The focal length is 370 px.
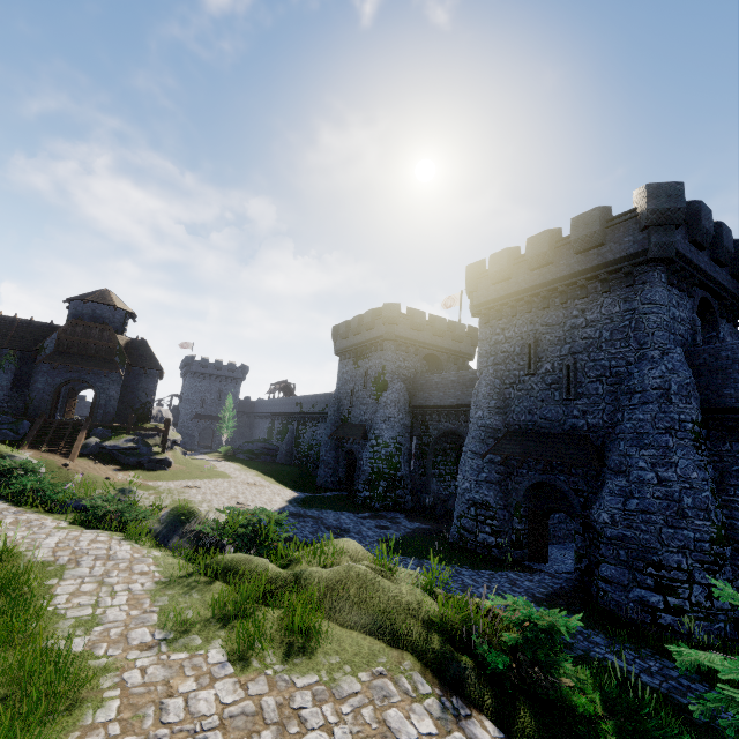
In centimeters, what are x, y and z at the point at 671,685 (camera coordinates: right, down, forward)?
(785, 821, 961)

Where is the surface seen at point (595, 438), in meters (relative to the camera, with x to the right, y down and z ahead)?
(10.12, 3.08, 16.56)

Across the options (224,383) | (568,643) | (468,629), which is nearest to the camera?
(468,629)

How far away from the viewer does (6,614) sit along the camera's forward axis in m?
5.36

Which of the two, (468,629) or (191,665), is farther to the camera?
(468,629)

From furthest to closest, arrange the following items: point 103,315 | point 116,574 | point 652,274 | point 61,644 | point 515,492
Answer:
point 103,315, point 515,492, point 652,274, point 116,574, point 61,644

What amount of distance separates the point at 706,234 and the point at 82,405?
8081cm

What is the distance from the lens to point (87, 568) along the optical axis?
755 centimetres

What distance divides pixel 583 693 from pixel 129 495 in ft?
46.5

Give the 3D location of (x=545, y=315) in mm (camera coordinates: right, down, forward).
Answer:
(9390, -2863, 19703)

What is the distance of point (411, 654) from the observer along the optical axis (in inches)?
227

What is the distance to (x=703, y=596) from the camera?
12.4 meters

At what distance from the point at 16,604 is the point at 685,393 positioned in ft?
64.5

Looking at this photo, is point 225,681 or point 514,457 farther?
point 514,457

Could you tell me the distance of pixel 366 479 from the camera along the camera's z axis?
3048 cm

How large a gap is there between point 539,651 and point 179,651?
17.7 ft

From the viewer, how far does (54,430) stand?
97.9 ft

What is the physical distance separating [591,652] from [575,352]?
477 inches

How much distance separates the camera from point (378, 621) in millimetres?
6316

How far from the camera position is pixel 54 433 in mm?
29453

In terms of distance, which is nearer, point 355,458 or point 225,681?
point 225,681

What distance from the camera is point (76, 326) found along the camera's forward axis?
33656 millimetres

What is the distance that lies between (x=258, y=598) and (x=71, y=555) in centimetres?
449
